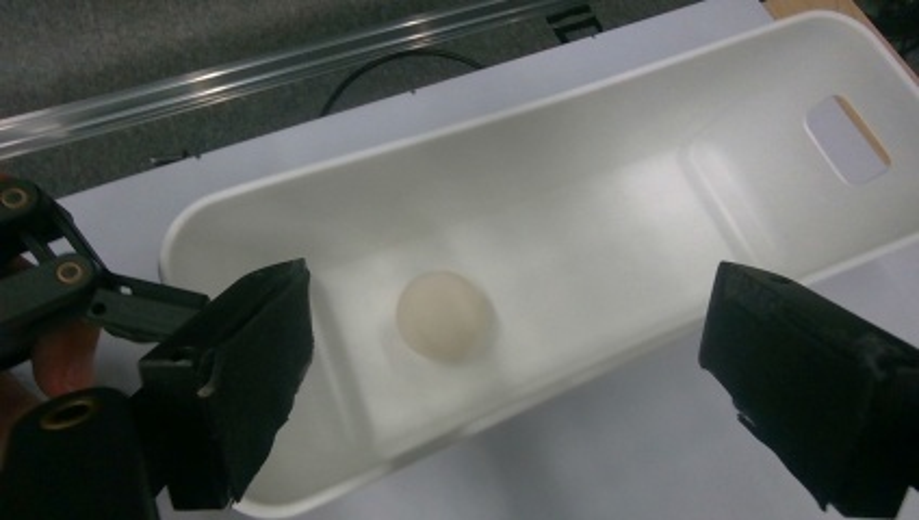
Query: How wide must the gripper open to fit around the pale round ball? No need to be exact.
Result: 49 mm
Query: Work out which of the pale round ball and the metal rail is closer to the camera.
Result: the pale round ball
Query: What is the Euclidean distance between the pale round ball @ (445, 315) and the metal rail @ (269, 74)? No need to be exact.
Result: 1065 mm
